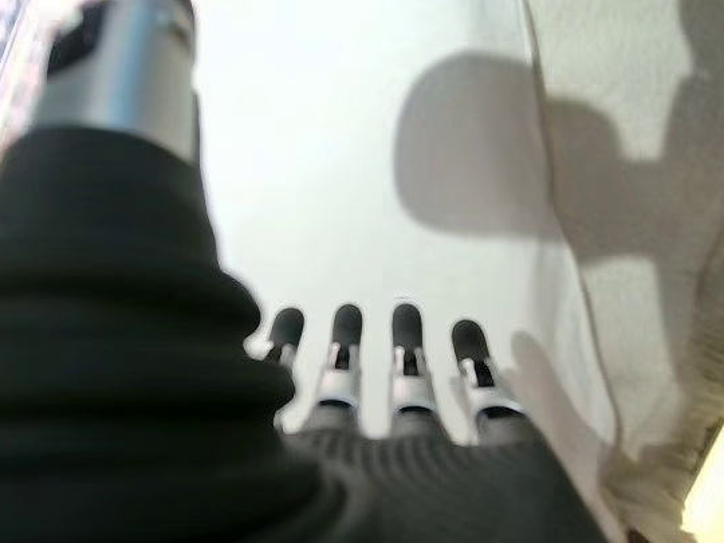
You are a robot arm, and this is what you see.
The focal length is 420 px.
Q1. How far is the spot at pixel (x=711, y=8) from where the picture was taken (cm)? A rough figure will do. Write numbers in words.
A1. Thirty-one centimetres.

Q2. How far is the spot at pixel (x=628, y=515) from where the picture was taken (cm)? A rough figure will do. Write numbers in words.
A2. Thirty-four centimetres.

Q3. How far is the spot at pixel (x=599, y=164) from where the picture was taken (cm)? A rough figure will do. Write numbers in words.
A3. Thirty-one centimetres.

Q4. How far is the spot at pixel (x=628, y=479) from where the picture was taken (cm)? A rough figure will do. Write numbers in words.
A4. Thirty-three centimetres.

Q5. How far is the spot at pixel (x=652, y=137) from where the picture was taken (cm)? A rough figure will do. Write numbers in words.
A5. Thirty-one centimetres.

Q6. How far is the spot at pixel (x=357, y=276) from where the picture was taken (cm)? A rough figure will do. Write numbers in words.
A6. Thirty-four centimetres.

Q7. How far back from the lens is the spot at pixel (x=701, y=95) (cm)? A rough figure will do. Write numbers in words.
A7. Thirty-one centimetres.

Q8. Judging from the image, how far is the spot at pixel (x=357, y=276) from the spot at pixel (x=652, y=137) (cm)? A rough figure will do. Write numbers in words.
A8. Twenty-four centimetres.

